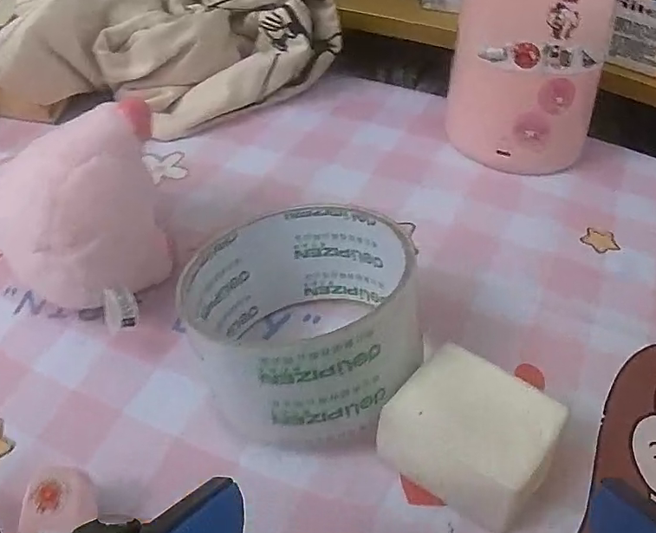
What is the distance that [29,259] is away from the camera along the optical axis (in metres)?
0.245

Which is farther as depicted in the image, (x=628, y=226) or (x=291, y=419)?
(x=628, y=226)

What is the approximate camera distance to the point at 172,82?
1.317ft

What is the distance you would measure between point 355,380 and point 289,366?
0.072 ft

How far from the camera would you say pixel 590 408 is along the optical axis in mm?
232

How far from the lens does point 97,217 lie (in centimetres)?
24.2

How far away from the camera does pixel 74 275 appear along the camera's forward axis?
0.244m

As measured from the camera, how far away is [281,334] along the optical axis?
0.871ft

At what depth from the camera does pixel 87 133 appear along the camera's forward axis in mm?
246

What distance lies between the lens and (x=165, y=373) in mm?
252

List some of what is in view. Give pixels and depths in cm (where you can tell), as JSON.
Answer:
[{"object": "cream foam block", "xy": [472, 445], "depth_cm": 19.3}, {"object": "tape roll", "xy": [304, 328]}]

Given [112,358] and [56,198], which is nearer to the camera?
[56,198]

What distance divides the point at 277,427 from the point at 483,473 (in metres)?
0.069

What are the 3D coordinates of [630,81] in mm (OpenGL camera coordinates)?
(190, 124, -374)

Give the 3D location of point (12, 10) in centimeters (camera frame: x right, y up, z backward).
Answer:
(-23.6, 19.1, -41.2)

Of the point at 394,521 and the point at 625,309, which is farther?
the point at 625,309

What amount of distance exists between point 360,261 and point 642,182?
0.663 ft

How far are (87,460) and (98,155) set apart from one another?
0.381 feet
